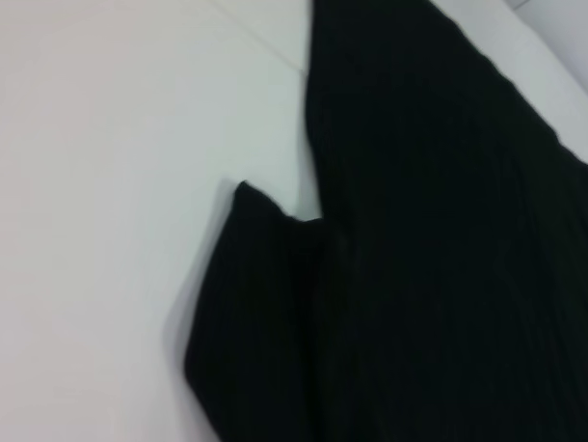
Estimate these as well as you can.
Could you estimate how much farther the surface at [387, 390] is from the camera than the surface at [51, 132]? 0.064 m.
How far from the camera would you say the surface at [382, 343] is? 0.308 m.
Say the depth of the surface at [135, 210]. 0.241 m.
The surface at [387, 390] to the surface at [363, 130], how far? 0.185 m.
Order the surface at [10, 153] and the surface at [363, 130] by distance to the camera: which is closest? The surface at [10, 153].
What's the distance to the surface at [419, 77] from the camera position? 0.522 m.
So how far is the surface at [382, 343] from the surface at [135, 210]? 0.147 m.
